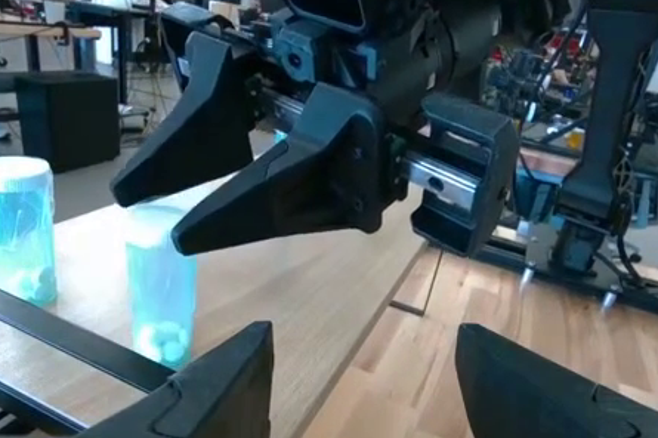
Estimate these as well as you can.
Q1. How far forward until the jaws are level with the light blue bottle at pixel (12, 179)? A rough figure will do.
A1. about 9 cm

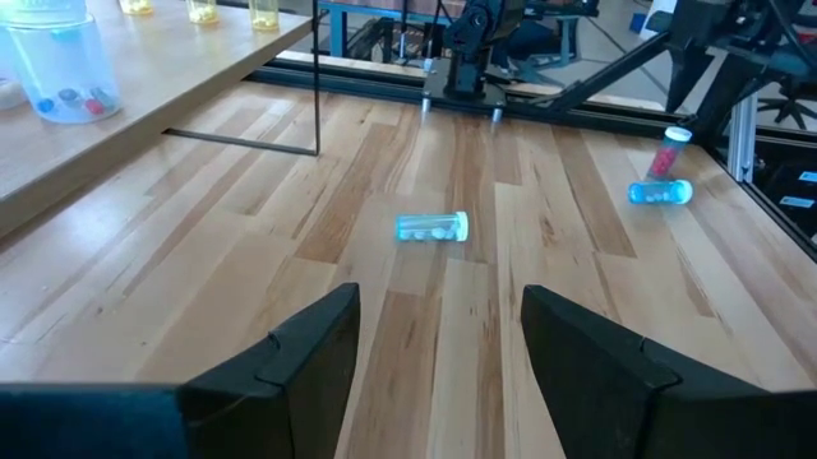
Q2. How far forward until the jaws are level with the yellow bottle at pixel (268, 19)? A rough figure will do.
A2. about 29 cm

